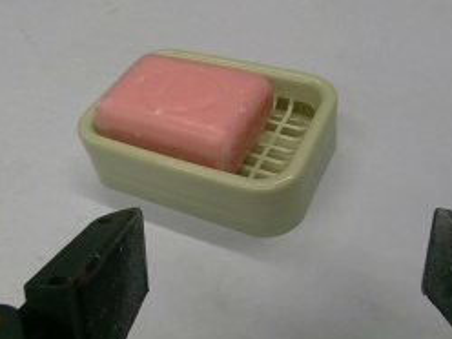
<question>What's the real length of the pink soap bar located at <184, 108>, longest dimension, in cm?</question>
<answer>About 7.8 cm.</answer>
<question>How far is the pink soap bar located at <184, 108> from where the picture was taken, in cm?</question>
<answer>About 18.4 cm.</answer>
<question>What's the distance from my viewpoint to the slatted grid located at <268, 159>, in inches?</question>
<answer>About 7.8 in.</answer>
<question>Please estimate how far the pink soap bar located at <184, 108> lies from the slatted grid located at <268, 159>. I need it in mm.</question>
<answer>About 47 mm.</answer>
